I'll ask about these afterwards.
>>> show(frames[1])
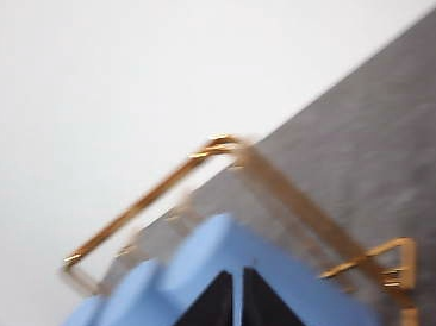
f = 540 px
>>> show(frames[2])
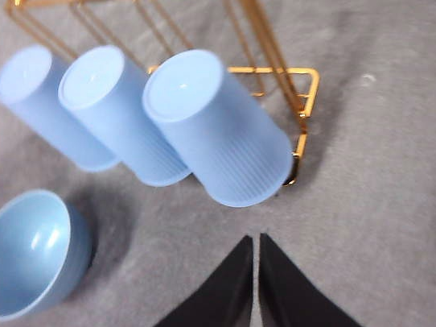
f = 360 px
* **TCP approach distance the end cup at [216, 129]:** 0.11 m
